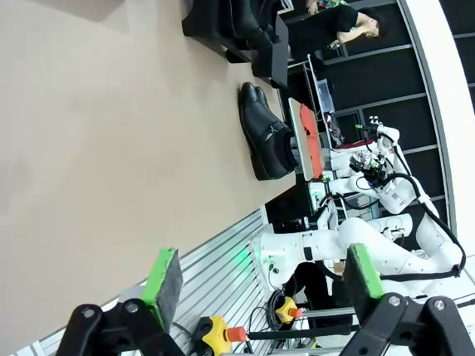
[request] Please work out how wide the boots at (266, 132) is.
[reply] 10.7 cm
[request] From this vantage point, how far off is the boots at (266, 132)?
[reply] 76.2 cm
